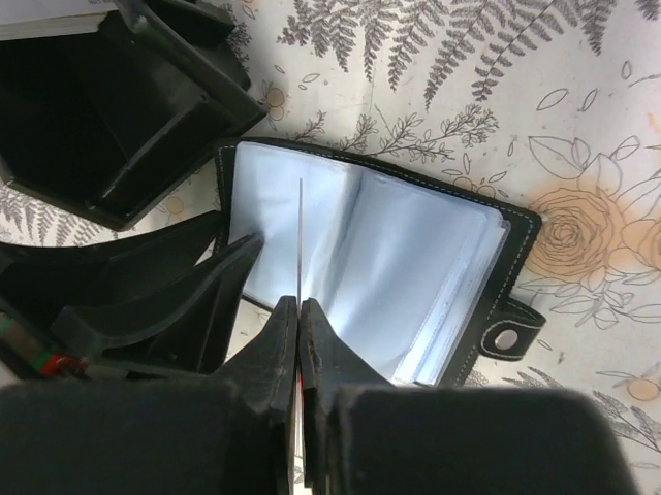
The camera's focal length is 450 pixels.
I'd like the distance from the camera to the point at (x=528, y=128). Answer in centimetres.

19.5 centimetres

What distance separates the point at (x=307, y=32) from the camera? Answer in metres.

0.218 metres

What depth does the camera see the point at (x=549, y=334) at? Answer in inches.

8.4 inches

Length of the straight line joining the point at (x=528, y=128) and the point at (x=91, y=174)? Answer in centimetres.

22.4 centimetres

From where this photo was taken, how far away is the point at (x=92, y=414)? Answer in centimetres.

3.1 centimetres

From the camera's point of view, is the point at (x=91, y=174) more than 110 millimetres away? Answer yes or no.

yes

